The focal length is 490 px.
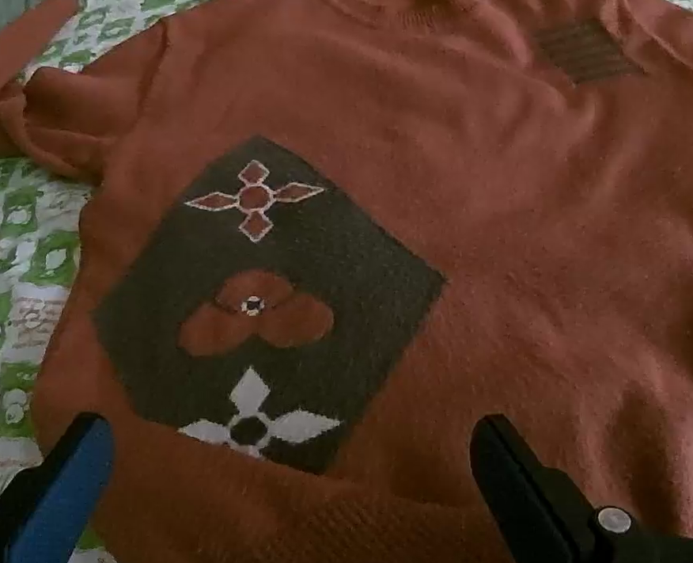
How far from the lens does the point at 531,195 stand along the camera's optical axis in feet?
0.856

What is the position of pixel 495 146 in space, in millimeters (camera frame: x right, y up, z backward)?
(94, 83, -286)

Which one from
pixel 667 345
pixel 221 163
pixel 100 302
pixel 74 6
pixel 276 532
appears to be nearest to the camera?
pixel 276 532

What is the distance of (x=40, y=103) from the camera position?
0.345m

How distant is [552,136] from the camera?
29.1cm

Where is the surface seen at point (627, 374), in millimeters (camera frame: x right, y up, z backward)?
(127, -40, -190)

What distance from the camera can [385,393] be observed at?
194 mm

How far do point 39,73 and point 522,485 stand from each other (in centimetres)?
48.4

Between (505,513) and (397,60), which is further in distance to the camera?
(397,60)

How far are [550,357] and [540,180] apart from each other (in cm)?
11.8

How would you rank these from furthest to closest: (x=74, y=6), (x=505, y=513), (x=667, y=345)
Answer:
(x=74, y=6) → (x=667, y=345) → (x=505, y=513)

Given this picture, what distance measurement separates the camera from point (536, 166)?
27.6 centimetres

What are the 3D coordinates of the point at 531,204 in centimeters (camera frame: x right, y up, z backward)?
(10.4, 4.2, -25.7)

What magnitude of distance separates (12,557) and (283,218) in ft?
0.712

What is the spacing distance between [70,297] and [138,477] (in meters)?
0.126

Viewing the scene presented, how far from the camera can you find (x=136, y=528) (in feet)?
0.480

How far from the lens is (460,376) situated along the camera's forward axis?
196 millimetres

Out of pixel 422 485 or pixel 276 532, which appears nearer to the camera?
pixel 276 532

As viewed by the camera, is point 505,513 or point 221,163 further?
point 221,163

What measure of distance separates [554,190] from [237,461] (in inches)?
8.73

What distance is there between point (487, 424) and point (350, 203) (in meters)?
0.176

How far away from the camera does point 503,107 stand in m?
0.304

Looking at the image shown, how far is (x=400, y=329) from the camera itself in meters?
0.213
